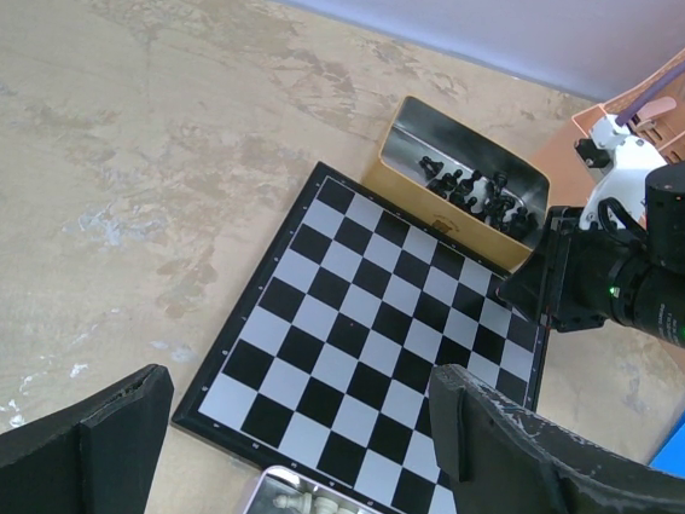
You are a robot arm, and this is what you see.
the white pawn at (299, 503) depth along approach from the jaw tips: 2.2 in
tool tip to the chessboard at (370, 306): 12.3 in
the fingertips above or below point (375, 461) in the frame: above
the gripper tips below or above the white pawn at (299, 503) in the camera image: above
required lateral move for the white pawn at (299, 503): left
